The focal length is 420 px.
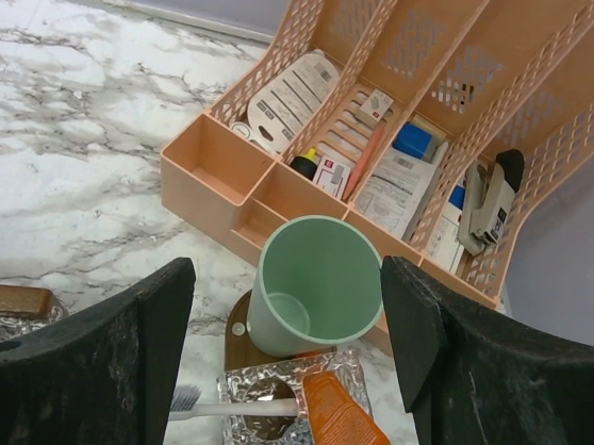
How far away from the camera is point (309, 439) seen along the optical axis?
0.885 ft

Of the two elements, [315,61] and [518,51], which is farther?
[315,61]

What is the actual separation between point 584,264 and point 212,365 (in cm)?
40.5

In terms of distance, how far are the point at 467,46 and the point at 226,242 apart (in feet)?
1.159

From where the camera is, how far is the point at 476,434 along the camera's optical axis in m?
0.073

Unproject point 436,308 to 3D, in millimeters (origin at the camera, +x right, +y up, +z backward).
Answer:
(31, -19, -94)

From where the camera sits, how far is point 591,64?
419 mm

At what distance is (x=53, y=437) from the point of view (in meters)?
0.067

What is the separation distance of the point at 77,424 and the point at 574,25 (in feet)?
1.533

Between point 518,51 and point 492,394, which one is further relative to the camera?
point 518,51

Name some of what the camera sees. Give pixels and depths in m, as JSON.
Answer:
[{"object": "mint green cup", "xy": [316, 297], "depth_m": 0.367}, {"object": "orange tube", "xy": [343, 417], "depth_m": 0.252}]

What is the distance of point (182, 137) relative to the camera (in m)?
0.375

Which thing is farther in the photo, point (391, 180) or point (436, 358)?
point (391, 180)

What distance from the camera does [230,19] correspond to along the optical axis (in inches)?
22.92

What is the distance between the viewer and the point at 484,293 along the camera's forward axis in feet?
1.328

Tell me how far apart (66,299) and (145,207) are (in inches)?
4.37

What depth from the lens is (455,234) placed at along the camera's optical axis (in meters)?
0.465

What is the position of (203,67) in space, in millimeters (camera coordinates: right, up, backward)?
(-118, 197, -529)
